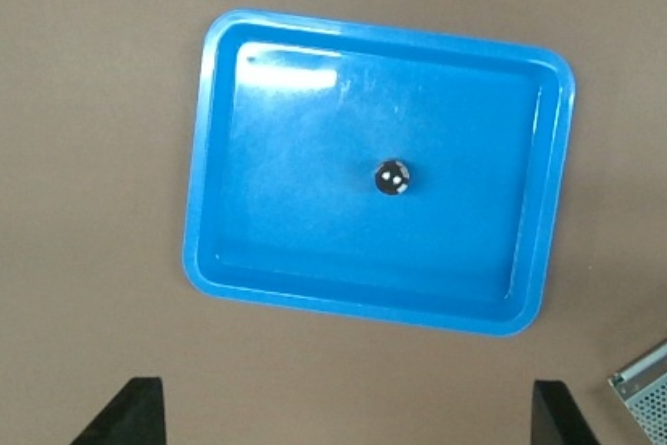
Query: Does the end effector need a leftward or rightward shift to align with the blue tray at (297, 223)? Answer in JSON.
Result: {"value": "left"}
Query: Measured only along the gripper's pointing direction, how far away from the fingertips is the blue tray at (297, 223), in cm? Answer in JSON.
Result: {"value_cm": 43.6}
